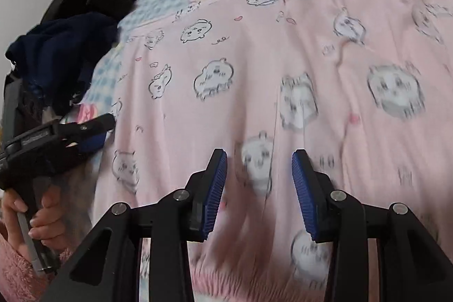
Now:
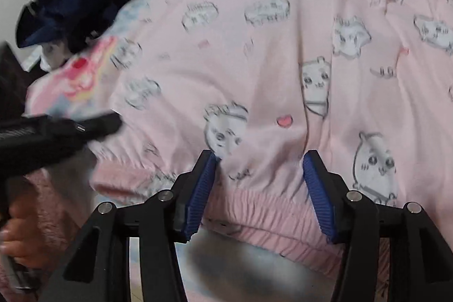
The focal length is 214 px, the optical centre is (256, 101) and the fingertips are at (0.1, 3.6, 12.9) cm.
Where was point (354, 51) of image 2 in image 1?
[301, 123]
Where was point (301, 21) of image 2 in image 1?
[247, 89]
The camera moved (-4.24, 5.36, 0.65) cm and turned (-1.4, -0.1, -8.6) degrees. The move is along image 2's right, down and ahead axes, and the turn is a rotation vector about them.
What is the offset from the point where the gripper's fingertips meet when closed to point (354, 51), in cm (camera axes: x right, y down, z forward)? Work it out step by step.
In image 1: (301, 123)
Lens distortion: too large to triangulate
Estimated depth ~ 13.4 cm
Right of the camera ~ 6.8 cm
Down from the camera ~ -3.5 cm
From the fingertips = (right, down, depth) - fingertips = (6.8, -3.5, 13.4) - (0.1, 3.6, 12.9) = (6.7, -7.1, 0.5) cm
Would the fingertips close on that exact spot? no
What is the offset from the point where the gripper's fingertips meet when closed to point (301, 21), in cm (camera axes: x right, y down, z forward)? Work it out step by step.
In image 1: (247, 89)
Lens distortion: too large to triangulate
Estimated depth ~ 16.2 cm
Right of the camera ~ 3.7 cm
Down from the camera ~ -6.5 cm
From the fingertips = (right, down, depth) - fingertips = (3.7, -6.5, 16.2) - (0.1, 3.6, 12.9) = (3.6, -10.1, 3.3) cm
Would the fingertips close on that exact spot? no
